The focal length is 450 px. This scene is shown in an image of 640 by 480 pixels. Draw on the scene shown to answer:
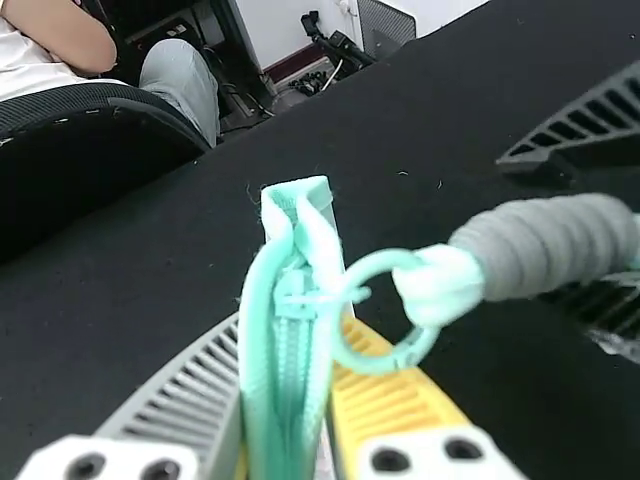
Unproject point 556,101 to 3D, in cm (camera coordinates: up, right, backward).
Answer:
(10.4, 19.4, -35.8)

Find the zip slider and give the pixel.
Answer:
(298,298)

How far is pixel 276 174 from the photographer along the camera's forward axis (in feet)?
1.276

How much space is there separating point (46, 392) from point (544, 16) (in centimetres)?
51.6

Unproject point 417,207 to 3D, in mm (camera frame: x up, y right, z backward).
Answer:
(20, 81, -339)

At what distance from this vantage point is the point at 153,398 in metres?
0.088

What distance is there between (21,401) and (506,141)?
41.2 centimetres

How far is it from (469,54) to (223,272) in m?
0.288

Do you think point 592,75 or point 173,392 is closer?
point 173,392

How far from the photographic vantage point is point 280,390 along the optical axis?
9.9 centimetres

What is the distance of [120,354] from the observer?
0.335m

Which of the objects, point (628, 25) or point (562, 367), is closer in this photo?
point (562, 367)

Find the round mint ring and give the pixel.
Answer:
(385, 320)

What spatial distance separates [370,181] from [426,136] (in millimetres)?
61

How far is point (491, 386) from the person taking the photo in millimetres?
264

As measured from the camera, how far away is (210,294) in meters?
0.343

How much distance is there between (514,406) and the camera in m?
0.256

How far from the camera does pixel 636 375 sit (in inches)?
9.82
